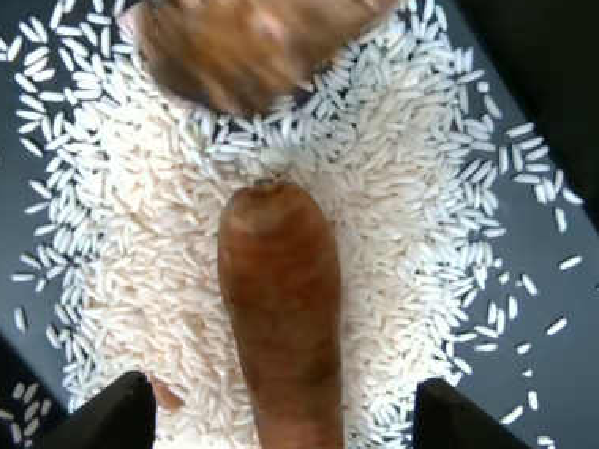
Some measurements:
Operator: Do you know how far the fingertips are from the carrot at pixel x=278, y=266?
a: 1.0 in
b: 2.1 in
Robot: a
Operator: Do you know how far the fingertips are from the shallow black rectangular tray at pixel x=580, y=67?
a: 1.8 in
b: 3.5 in
Robot: b
